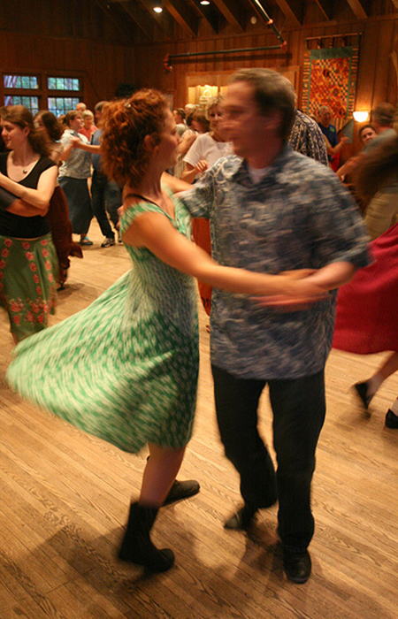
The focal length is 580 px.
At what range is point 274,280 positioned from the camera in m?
1.36

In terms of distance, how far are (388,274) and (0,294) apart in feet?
6.66

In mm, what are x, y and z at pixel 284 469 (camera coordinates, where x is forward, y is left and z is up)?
(1696, -250, -468)

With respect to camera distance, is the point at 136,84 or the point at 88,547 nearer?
the point at 88,547

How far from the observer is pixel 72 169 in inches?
271

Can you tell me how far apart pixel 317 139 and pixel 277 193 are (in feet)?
4.99

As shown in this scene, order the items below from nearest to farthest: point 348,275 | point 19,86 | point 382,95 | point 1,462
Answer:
point 348,275 < point 1,462 < point 382,95 < point 19,86

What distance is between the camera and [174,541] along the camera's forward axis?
80.5 inches

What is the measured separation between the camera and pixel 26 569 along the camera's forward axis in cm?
191

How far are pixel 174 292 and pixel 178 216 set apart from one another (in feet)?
0.73

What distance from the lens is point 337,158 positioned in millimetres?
9172

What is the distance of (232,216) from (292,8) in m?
10.3

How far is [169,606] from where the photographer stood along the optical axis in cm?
176

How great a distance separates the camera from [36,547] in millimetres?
2018

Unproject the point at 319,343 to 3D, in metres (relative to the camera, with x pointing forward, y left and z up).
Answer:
(1.61, -0.33, -0.09)

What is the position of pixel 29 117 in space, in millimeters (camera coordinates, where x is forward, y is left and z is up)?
(3002, 878, 997)

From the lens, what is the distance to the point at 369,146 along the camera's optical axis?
1.81m

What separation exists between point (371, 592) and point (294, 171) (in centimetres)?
131

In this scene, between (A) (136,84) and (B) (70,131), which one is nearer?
(B) (70,131)

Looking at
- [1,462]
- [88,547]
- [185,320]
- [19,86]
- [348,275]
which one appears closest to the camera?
[348,275]

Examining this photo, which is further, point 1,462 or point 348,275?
point 1,462

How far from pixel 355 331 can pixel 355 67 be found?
27.3 ft

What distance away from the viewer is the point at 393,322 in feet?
8.79
